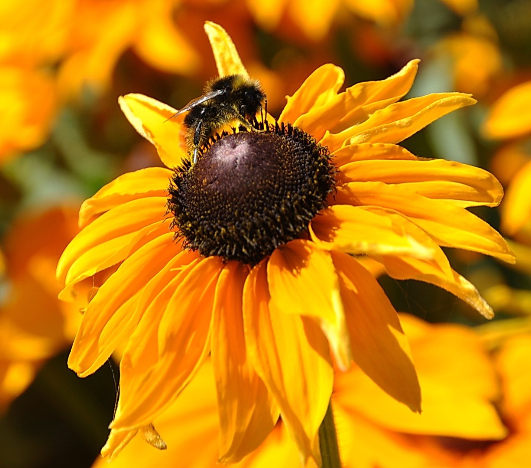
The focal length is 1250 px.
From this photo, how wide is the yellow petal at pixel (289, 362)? ~0.009 metres
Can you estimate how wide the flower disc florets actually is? ~0.024 metres
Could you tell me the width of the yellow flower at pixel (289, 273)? ~0.065 metres
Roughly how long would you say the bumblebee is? ~0.014 metres
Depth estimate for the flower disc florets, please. ~0.172 metres
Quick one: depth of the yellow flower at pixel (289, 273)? ~0.166 metres
